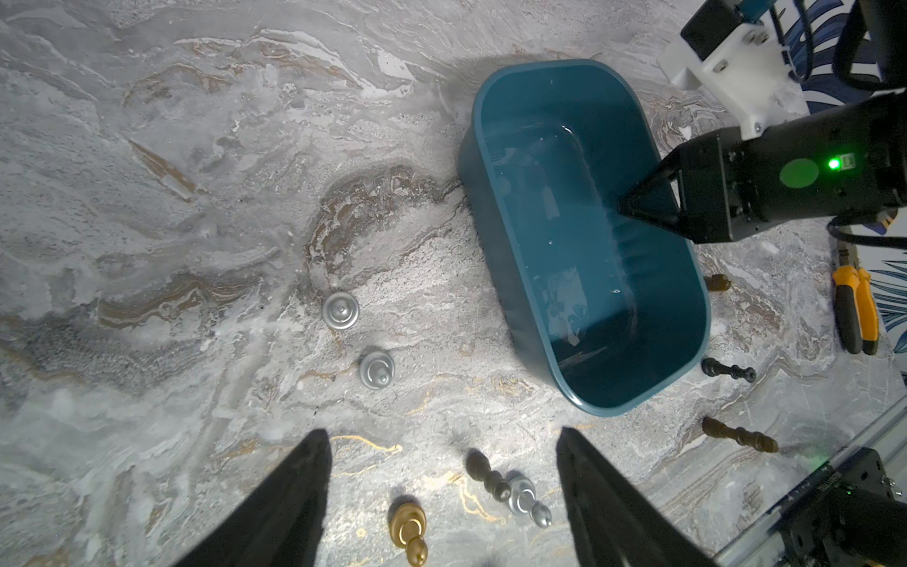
Q: Robot, how far are your fingertips from the brown pawn at pixel (716, 430)?
A: 356 millimetres.
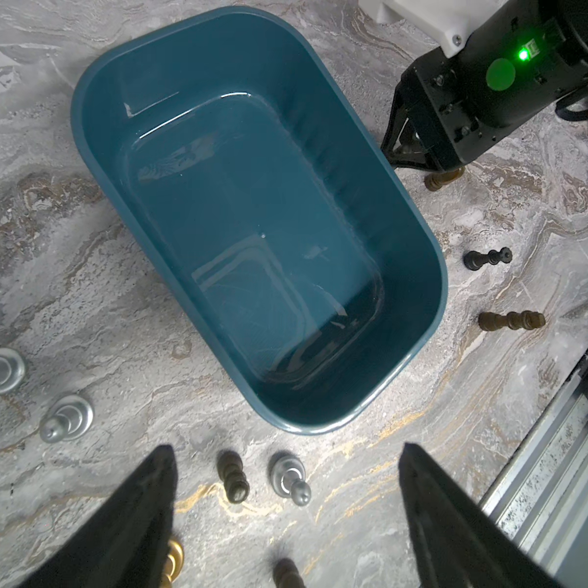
Q: Robot, how far are your fingertips from the dark teal storage box at pixel (244, 174)?
A: 211 millimetres.
